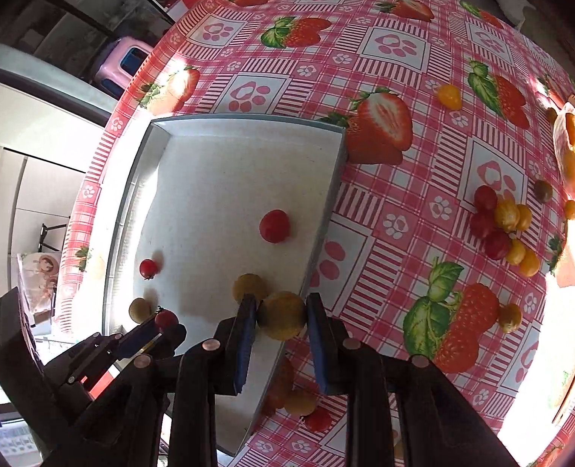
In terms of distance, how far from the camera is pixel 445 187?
0.150 meters

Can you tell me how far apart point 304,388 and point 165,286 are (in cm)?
16.4

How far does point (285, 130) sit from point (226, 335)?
152 millimetres

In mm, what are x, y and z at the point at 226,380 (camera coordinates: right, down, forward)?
(-19, 47, 61)

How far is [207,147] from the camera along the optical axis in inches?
8.38

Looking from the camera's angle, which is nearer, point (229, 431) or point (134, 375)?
point (134, 375)

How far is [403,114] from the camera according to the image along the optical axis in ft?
0.542

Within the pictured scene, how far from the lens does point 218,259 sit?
0.632ft

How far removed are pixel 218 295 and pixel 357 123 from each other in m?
0.190

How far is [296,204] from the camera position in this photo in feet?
0.588

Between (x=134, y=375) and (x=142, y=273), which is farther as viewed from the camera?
(x=142, y=273)

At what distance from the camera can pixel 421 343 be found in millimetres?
141

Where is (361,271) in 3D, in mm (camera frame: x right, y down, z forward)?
(55, 28, 163)

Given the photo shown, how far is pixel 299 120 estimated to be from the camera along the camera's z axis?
0.153 m

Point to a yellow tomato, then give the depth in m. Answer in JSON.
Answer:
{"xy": [281, 317], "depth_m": 0.109}

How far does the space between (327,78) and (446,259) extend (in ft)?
0.635

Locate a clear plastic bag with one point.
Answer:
(572, 155)

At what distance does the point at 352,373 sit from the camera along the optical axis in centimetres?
6.2

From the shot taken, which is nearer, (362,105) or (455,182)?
(455,182)
